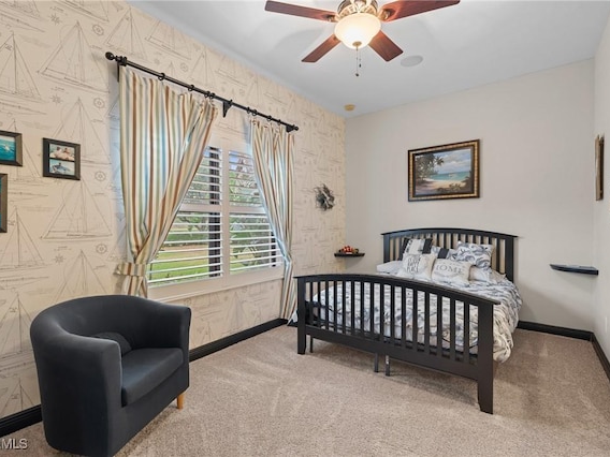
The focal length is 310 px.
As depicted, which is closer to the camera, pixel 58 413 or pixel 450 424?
pixel 58 413

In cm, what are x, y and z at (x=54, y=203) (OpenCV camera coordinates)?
(-175, -18, 214)

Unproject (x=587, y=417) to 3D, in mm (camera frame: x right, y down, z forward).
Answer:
(1888, 1266, 2148)

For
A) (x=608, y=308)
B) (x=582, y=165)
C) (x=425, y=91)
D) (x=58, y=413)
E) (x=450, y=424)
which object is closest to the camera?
(x=58, y=413)

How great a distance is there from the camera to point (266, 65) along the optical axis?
362cm

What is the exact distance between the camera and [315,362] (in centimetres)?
298

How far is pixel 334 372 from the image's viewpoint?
109 inches

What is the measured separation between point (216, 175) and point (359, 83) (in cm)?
224

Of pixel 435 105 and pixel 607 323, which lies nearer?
pixel 607 323

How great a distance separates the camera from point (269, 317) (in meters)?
3.94

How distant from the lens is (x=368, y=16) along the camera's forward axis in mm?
2146

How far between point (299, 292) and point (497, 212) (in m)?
2.84

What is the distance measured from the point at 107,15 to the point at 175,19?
0.57 metres

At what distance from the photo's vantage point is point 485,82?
162 inches

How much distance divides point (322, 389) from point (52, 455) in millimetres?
1736

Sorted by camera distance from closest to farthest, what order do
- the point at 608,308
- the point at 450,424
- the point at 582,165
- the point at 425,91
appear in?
the point at 450,424
the point at 608,308
the point at 582,165
the point at 425,91

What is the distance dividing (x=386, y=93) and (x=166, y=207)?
11.1ft

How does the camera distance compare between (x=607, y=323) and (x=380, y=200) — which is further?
(x=380, y=200)

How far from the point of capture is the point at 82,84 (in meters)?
2.28

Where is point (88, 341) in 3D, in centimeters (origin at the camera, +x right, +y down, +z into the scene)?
(-111, 58, 158)

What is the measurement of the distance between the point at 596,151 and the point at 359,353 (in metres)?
3.27

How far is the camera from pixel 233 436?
1.94 m

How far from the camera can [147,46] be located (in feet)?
8.86
